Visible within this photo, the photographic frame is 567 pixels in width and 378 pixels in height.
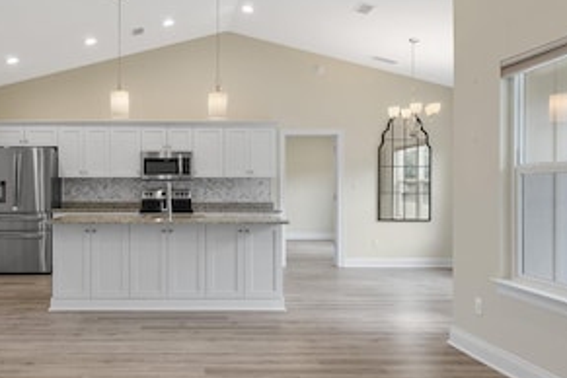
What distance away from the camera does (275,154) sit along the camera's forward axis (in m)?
7.83

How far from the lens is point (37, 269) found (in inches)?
260

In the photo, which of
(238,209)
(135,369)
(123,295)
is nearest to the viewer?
(135,369)

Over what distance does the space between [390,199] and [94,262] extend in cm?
519

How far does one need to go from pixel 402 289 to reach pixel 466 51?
340 cm

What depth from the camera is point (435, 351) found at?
4.16 m

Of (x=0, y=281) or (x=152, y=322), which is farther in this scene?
(x=0, y=281)

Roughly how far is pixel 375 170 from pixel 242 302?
13.6 feet

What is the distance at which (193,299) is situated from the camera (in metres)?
5.04

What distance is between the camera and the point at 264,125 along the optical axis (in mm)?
7809

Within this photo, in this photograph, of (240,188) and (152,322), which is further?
(240,188)

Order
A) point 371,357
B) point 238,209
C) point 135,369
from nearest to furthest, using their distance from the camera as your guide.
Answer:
point 135,369 → point 371,357 → point 238,209

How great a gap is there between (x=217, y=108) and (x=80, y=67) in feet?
10.9

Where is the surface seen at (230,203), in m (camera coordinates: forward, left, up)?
(7.89, 0.87, -0.22)

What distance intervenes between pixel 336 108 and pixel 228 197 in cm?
224

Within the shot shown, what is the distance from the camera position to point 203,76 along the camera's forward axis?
8.04 meters

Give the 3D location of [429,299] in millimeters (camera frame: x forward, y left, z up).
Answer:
(6186, -1515, -1213)

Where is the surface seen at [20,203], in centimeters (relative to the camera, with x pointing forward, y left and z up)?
(660, 366, -20)

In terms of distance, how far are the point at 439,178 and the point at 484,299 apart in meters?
4.98

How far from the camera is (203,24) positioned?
24.4ft

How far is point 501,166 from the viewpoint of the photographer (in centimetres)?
378

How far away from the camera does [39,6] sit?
494 cm
